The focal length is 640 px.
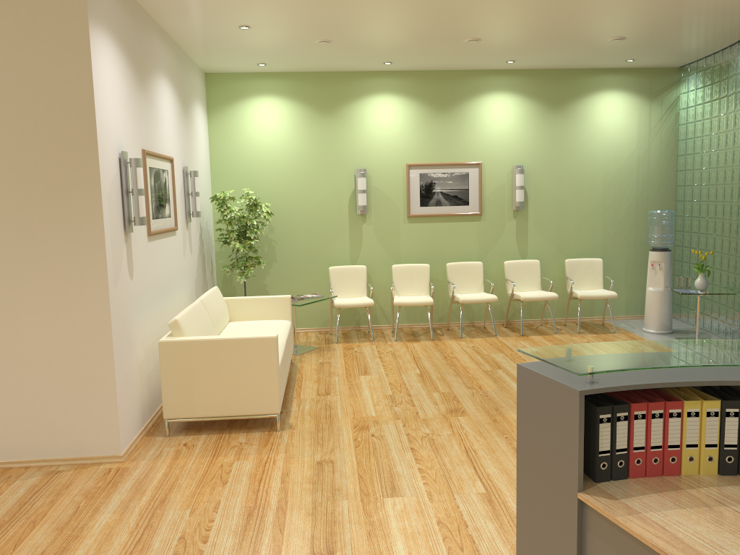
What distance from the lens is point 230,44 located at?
21.7ft

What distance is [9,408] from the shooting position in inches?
169

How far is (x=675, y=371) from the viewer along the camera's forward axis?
2.39m

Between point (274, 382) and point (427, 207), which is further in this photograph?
point (427, 207)

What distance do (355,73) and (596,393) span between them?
6728mm

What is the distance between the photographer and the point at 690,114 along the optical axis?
8231 millimetres

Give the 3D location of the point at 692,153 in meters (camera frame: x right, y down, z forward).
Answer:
(4.13, -1.59, 8.20)

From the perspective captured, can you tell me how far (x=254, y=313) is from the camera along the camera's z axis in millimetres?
6721

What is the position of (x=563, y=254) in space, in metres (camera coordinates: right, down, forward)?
(2.60, -0.32, 8.63)

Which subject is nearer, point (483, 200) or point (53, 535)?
point (53, 535)

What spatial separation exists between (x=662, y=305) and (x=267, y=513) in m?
6.00

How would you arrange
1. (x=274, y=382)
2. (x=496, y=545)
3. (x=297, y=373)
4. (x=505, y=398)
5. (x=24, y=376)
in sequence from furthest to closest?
(x=297, y=373), (x=505, y=398), (x=274, y=382), (x=24, y=376), (x=496, y=545)

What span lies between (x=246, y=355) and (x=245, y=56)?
3.92m

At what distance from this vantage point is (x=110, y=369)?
4.30 meters

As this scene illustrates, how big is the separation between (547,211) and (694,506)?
6.76m

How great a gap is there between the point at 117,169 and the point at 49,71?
29.4 inches

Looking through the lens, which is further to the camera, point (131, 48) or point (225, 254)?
point (225, 254)

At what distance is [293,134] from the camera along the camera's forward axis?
8194mm

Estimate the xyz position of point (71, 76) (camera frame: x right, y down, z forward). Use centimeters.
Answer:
(-189, -128, 406)

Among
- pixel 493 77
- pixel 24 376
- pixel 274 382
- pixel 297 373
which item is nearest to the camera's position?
pixel 24 376

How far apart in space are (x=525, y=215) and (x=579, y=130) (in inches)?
52.1

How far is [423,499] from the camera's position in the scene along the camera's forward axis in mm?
3725

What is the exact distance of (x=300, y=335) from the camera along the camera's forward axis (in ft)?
27.2
